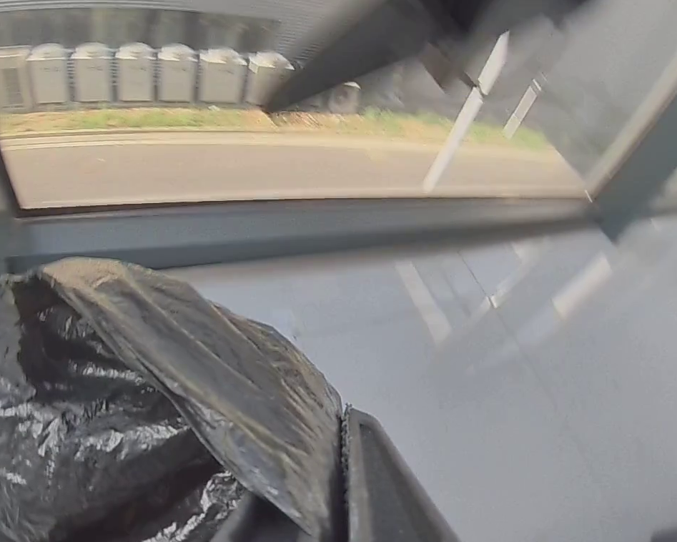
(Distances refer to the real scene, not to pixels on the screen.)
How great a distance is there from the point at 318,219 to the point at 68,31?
1.433ft

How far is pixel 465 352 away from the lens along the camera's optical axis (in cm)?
59.1

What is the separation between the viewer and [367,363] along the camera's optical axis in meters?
0.53

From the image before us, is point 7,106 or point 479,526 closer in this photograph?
point 7,106

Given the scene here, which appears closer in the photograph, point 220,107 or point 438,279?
point 220,107

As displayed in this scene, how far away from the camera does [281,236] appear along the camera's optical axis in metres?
0.55

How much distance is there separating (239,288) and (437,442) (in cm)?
35.6

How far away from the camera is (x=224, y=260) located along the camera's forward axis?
0.54 metres

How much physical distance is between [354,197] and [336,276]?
0.15 metres

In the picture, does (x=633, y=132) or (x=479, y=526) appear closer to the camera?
(x=479, y=526)

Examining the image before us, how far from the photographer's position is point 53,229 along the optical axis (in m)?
0.43

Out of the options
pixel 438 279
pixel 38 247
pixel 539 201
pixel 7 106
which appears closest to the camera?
pixel 7 106

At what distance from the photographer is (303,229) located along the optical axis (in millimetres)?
578

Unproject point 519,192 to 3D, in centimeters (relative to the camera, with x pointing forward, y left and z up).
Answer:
(87.0, -45.8, 18.9)

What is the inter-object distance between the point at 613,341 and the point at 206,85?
2.987 feet

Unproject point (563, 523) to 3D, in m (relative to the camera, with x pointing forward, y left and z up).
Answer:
(0.443, -0.326, -0.375)

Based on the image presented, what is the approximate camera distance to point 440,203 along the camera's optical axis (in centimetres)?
74.6

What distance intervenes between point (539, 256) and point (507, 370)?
14.15 inches

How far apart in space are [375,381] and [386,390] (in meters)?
0.02

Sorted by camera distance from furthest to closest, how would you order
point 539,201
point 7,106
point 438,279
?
1. point 539,201
2. point 438,279
3. point 7,106

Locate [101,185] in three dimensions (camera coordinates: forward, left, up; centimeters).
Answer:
(45.1, 33.1, 11.3)

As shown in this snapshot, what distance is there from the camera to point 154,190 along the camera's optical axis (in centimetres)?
49.3

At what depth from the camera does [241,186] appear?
0.55 metres
